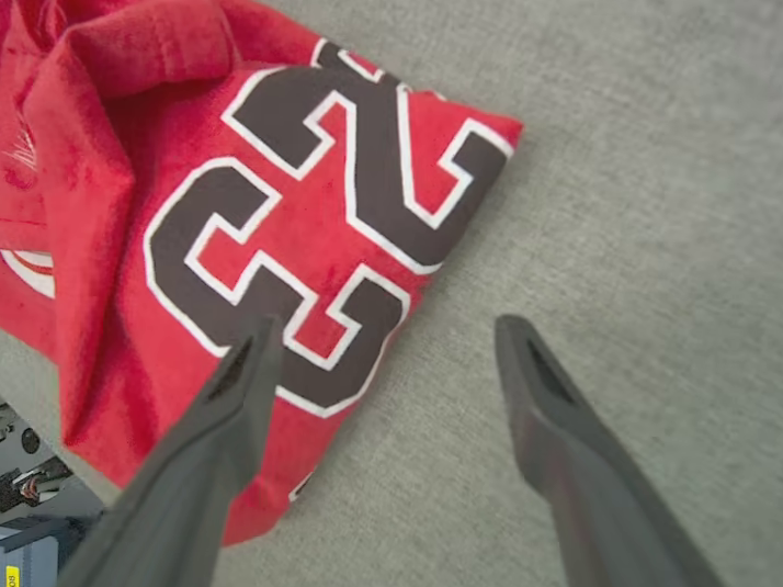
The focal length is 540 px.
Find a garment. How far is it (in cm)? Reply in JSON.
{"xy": [191, 177], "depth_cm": 15.1}
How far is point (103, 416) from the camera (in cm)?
16.0
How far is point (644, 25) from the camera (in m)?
0.145
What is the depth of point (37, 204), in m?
0.188
